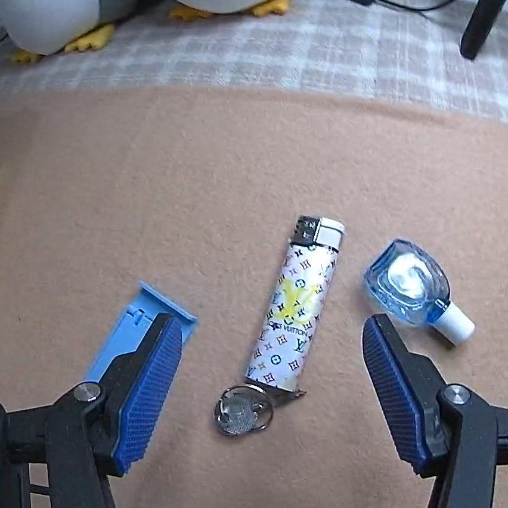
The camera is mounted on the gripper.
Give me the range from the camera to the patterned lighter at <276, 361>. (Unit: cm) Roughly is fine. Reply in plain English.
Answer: I'd say 15 cm.
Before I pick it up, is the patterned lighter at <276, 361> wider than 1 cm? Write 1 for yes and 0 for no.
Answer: 1
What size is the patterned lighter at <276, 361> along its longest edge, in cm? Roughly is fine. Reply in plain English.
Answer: 8 cm.
